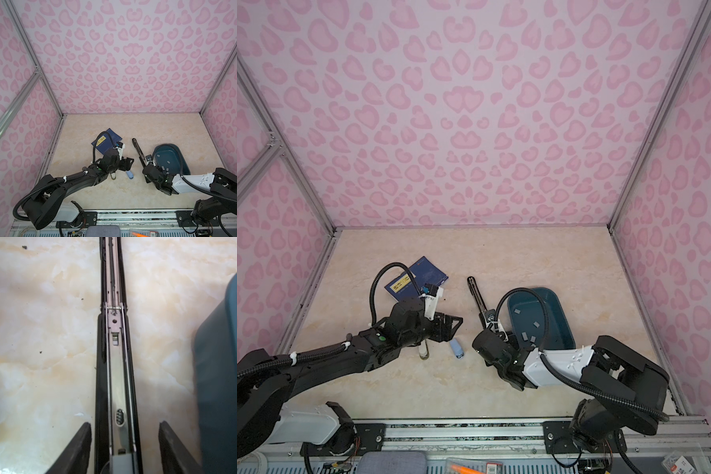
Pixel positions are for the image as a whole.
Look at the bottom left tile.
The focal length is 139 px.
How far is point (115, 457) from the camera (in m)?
0.083
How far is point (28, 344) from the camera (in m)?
0.133
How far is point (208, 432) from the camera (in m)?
0.102
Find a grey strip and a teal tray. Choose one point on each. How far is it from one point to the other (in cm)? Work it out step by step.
Grey strip: at (120, 463), depth ≈ 8.2 cm
Teal tray: at (217, 376), depth ≈ 9.5 cm
Gap in the image plane ≈ 8.0 cm
Depth gap = 9.5 - 8.2 = 1.3 cm
Distance = sqrt(gap in the image plane^2 + depth gap^2) = sqrt(8.0^2 + 1.3^2) = 8.1 cm
